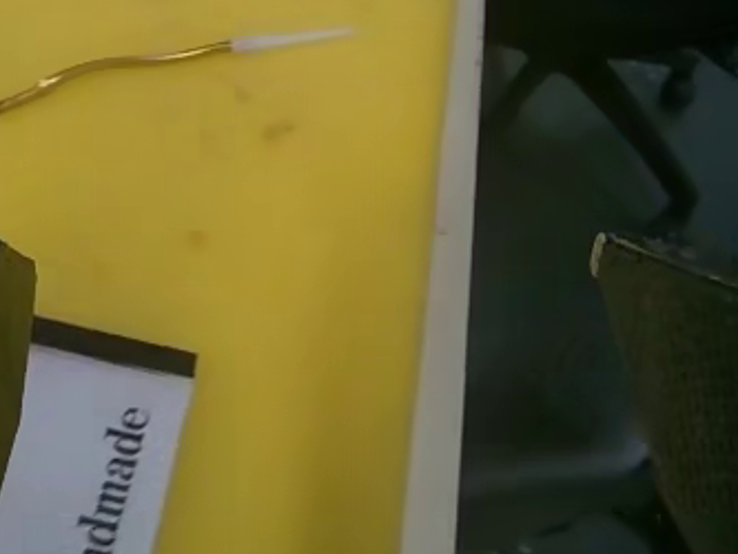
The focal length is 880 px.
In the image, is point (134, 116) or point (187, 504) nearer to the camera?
point (187, 504)

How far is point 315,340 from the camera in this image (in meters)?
0.215

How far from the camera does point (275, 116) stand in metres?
0.255

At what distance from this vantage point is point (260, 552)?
0.597 feet

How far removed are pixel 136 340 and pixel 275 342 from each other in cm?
3.3

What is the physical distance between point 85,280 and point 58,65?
7.8cm

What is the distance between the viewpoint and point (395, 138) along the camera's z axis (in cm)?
26.3

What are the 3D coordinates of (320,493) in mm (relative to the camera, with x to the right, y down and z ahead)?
(-11, 46, 193)

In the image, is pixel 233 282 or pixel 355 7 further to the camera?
pixel 355 7

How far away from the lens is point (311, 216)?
23.7 centimetres

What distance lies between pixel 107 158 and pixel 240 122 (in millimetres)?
41

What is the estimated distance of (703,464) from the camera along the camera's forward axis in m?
0.086

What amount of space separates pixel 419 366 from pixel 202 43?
4.83 inches

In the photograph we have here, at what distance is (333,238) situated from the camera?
0.234m

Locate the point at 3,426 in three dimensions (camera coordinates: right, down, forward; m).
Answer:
(-0.036, 0.015, 0.083)

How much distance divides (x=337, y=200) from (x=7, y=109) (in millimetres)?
95

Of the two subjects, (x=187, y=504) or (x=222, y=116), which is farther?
(x=222, y=116)

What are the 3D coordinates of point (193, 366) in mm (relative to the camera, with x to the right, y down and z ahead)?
(-40, 21, 199)

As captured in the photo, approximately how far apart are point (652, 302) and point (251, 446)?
0.118 metres

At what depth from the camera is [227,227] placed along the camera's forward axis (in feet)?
0.744

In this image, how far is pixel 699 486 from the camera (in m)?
0.087
